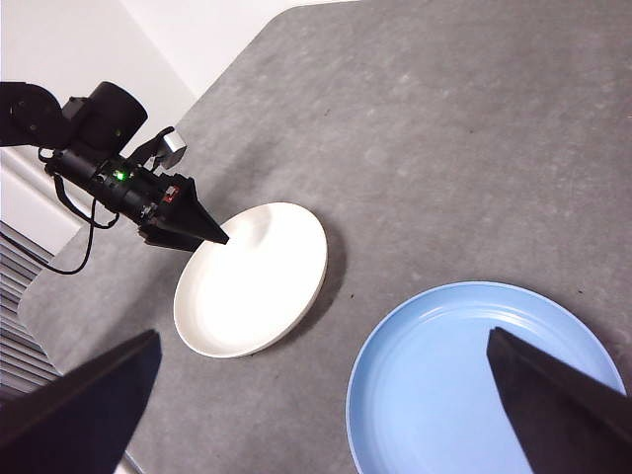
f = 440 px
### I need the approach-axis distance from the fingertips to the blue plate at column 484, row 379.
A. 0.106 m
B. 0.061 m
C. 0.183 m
C. 0.183 m

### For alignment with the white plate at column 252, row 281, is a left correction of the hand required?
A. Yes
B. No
A. Yes

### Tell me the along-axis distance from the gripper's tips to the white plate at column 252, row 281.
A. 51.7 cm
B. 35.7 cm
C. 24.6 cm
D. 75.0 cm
B. 35.7 cm

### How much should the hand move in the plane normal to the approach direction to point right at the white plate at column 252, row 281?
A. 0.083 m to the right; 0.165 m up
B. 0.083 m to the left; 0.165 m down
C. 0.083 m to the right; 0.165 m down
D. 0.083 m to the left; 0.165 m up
B. 0.083 m to the left; 0.165 m down

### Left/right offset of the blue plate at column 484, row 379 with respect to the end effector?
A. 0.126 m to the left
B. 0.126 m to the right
B. 0.126 m to the right

